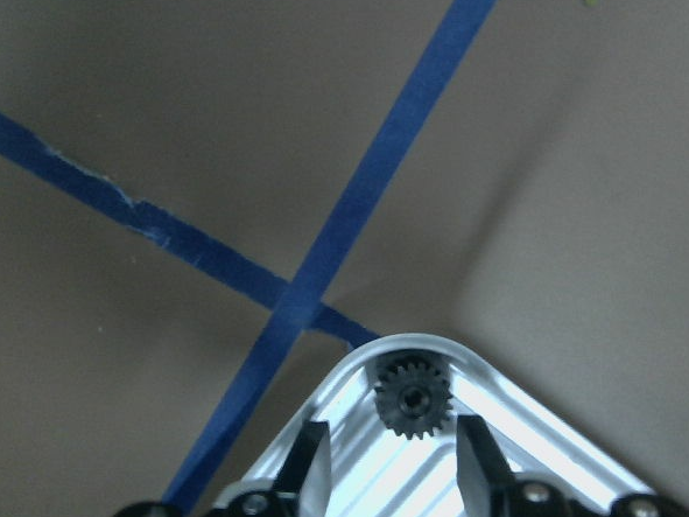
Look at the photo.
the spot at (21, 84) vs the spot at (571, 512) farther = the spot at (21, 84)
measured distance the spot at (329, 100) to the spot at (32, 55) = 8.1 centimetres
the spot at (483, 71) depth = 14.9 centimetres
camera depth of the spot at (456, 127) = 15.1 centimetres
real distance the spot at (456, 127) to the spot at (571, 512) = 9.8 centimetres
